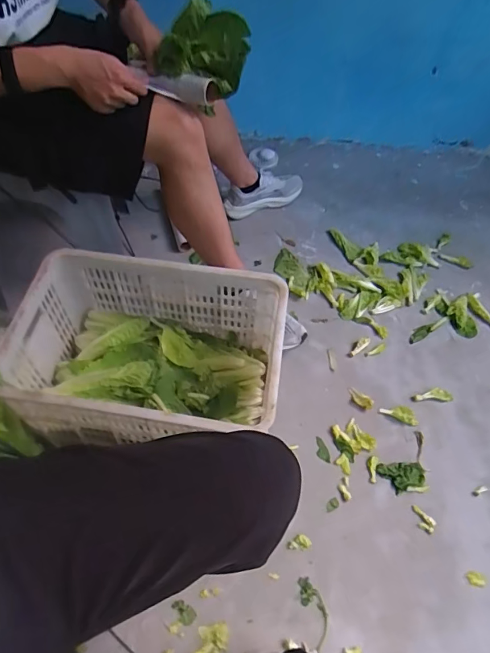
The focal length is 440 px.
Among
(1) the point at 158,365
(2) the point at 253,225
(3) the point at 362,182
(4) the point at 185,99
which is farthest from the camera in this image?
(3) the point at 362,182

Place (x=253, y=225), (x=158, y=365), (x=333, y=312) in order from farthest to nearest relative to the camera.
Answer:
1. (x=253, y=225)
2. (x=333, y=312)
3. (x=158, y=365)

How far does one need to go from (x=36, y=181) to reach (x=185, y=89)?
14.06 inches

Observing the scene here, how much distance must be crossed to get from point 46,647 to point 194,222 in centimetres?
82.1

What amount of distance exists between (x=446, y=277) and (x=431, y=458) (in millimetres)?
571

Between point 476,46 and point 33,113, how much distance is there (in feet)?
4.758

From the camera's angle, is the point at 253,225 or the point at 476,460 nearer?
the point at 476,460

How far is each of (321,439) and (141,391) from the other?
439mm

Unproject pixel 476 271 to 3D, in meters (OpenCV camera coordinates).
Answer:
(0.702, -0.164, 1.380)

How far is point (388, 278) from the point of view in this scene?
1315mm

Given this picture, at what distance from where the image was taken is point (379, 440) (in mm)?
1046

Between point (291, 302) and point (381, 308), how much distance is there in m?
0.252

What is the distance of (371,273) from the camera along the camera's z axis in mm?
1314

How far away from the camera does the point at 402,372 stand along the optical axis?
115.8cm

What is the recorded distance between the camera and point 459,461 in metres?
1.032

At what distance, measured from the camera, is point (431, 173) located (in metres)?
1.602

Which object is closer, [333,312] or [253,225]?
[333,312]

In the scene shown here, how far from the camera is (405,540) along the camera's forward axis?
0.929 meters

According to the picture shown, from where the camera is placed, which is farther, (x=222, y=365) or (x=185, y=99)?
(x=222, y=365)

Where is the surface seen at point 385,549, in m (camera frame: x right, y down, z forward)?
(0.297, 0.472, 0.918)

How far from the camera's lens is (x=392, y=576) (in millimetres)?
889

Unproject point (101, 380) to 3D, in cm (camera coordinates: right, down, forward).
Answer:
(-31.3, 11.9, 94.0)

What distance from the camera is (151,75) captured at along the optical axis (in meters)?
0.846
